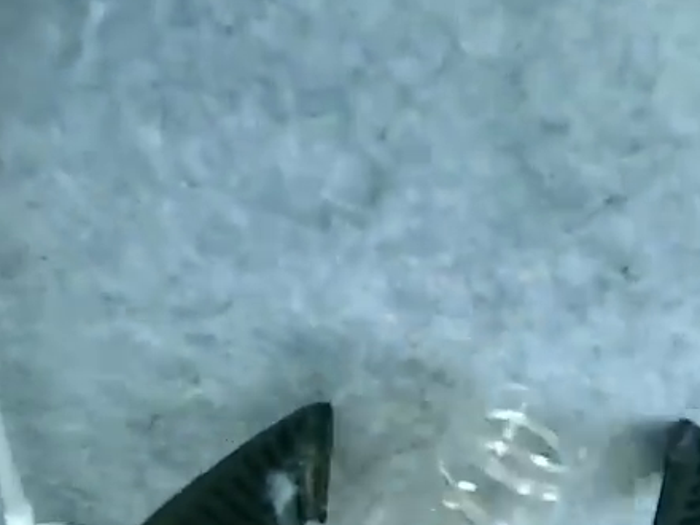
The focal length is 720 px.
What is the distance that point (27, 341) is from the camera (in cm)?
12.1

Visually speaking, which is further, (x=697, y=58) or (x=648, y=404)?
(x=648, y=404)

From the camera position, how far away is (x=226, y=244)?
0.355 feet

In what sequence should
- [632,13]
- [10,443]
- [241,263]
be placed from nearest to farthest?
1. [632,13]
2. [241,263]
3. [10,443]

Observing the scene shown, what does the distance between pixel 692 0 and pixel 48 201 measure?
0.302 feet

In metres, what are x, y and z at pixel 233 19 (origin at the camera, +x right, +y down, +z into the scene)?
(-0.015, -0.031, 0.095)

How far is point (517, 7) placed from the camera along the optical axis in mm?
90

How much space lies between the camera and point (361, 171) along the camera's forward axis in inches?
3.97

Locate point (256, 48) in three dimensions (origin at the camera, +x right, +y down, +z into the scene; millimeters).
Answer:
(-12, -28, 96)

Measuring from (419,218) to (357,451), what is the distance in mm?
44

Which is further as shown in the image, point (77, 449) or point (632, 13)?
point (77, 449)

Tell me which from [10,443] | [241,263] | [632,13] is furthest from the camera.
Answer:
[10,443]

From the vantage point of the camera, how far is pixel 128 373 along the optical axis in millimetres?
121

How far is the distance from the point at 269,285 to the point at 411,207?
0.083 feet

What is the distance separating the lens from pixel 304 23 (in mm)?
94

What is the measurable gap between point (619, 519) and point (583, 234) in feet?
0.177

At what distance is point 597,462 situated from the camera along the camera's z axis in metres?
0.116

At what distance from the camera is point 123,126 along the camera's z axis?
0.338 ft

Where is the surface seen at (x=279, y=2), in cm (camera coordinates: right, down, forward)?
(-0.9, -3.3, 9.4)

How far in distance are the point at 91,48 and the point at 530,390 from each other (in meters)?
0.080

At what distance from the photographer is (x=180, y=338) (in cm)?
11.6
